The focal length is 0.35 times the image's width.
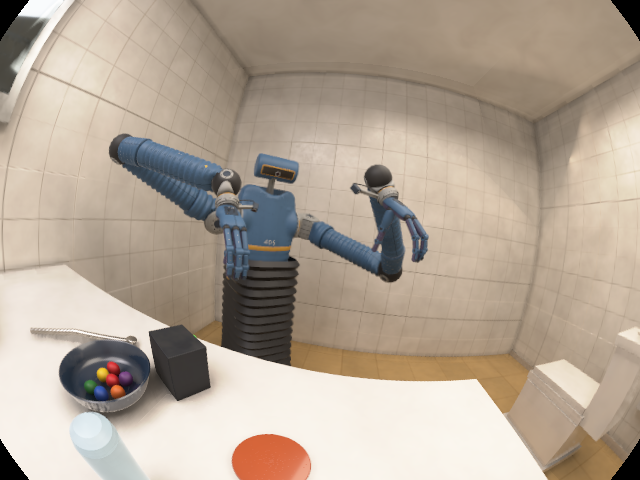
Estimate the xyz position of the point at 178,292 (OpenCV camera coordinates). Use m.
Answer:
(-1.101, 0.409, 1.500)

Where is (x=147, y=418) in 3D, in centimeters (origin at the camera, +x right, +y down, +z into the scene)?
(-24.6, 25.5, 18.4)

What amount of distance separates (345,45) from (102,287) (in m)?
2.373

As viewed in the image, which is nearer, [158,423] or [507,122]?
[158,423]

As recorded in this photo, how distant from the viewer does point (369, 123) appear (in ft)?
5.841

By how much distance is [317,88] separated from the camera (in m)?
1.823

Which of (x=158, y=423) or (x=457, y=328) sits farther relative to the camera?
(x=457, y=328)

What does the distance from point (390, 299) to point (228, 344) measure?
133.4 centimetres

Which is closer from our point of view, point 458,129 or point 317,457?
point 317,457

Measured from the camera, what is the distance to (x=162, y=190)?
70.9 cm

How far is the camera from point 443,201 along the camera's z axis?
1.728m

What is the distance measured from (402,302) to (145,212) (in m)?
2.046

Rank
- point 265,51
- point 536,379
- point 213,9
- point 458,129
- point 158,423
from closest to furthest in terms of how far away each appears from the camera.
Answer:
point 158,423 → point 536,379 → point 213,9 → point 265,51 → point 458,129

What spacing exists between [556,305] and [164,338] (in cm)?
257.8

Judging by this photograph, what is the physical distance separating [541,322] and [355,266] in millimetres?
1986

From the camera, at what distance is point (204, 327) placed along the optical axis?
6.142 feet

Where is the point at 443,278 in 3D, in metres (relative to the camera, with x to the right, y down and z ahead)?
(1.074, 0.335, 1.757)

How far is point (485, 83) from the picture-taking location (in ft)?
4.341

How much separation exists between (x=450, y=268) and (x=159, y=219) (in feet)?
7.505

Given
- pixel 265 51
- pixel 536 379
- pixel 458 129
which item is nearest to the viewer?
pixel 536 379

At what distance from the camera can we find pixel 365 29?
3.761 ft

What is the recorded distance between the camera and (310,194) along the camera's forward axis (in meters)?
1.879

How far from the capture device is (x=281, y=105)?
187.7 centimetres
